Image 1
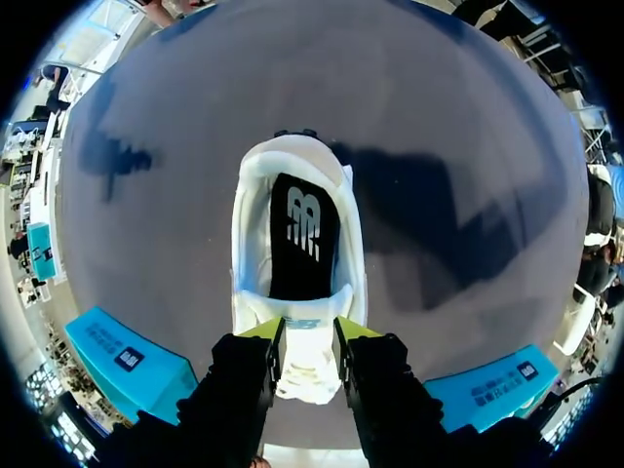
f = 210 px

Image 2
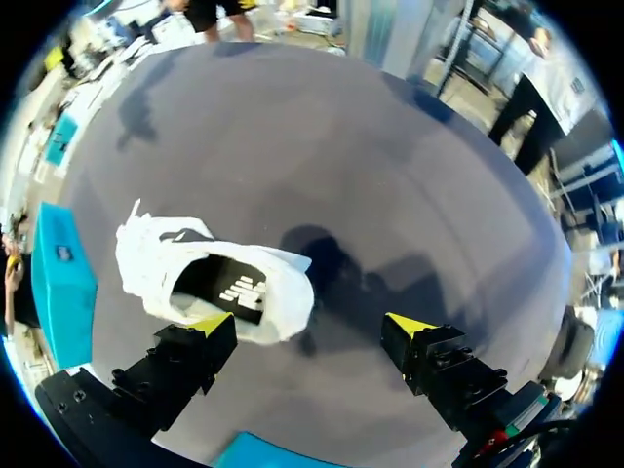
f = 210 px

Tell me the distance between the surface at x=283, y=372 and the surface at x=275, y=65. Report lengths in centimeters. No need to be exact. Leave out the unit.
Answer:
49
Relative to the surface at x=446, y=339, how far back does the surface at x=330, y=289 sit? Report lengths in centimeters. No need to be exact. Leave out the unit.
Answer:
17
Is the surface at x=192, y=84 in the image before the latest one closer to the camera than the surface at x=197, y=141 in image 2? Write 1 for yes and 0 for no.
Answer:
1
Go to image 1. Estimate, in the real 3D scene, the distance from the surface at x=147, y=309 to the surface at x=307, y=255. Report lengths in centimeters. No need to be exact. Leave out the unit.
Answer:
32
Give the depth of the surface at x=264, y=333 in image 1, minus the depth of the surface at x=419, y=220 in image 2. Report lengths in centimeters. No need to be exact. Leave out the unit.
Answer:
-14
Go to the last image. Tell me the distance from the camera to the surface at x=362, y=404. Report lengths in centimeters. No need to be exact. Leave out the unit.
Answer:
20
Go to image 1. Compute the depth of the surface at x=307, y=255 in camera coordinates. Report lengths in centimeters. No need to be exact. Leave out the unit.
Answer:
17
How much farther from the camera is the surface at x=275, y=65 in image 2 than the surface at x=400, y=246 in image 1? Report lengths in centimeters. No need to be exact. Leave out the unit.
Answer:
7
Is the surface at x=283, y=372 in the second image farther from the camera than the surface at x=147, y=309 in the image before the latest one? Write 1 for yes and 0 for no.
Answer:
0
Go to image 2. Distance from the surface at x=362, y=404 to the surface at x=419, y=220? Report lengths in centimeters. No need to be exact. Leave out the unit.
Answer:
25
